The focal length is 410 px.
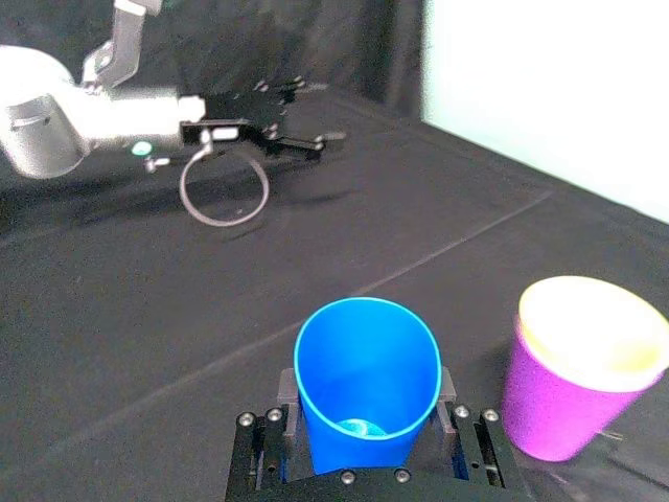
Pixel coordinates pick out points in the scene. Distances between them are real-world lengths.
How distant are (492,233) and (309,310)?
207 millimetres

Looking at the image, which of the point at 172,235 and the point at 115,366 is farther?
the point at 172,235

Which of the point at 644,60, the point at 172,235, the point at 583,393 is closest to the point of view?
the point at 583,393

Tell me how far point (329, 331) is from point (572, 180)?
75.5cm

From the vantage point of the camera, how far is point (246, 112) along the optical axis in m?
0.382

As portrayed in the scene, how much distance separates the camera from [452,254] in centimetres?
39.0

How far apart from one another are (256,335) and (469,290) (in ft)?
0.594

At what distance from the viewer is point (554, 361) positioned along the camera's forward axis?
185 millimetres

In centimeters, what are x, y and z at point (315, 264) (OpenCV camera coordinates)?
(-2.2, 0.6, 38.2)

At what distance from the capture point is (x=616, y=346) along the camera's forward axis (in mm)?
197

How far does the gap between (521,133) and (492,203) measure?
0.456 metres

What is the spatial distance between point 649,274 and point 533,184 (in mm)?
174

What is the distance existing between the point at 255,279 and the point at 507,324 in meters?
0.213

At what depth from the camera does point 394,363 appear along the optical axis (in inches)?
7.34

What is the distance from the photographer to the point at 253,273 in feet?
1.223

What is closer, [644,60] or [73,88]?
[73,88]

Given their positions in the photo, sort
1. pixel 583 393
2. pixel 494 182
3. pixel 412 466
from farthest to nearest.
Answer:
pixel 494 182 > pixel 412 466 > pixel 583 393

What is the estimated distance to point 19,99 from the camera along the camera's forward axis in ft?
1.008

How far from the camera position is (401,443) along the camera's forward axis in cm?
15.4

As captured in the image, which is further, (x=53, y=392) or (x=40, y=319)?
(x=40, y=319)

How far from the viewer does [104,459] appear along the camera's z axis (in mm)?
241

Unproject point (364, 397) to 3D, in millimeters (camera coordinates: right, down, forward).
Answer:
(13, 70, 206)

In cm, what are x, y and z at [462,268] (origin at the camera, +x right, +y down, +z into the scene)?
(11.2, 1.0, 37.4)
